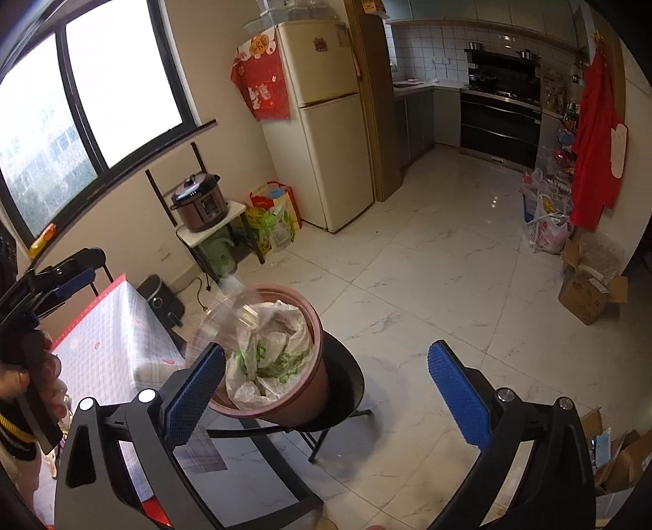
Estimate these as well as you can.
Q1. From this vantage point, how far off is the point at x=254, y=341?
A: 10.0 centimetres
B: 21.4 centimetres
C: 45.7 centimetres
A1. C

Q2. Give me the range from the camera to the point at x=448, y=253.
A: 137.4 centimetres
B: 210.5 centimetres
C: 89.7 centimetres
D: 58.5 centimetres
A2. A

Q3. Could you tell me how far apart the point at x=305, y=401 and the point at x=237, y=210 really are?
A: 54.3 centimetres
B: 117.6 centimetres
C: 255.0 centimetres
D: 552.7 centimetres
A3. B

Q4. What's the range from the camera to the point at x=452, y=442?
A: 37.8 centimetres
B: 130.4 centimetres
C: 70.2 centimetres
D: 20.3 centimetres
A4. C

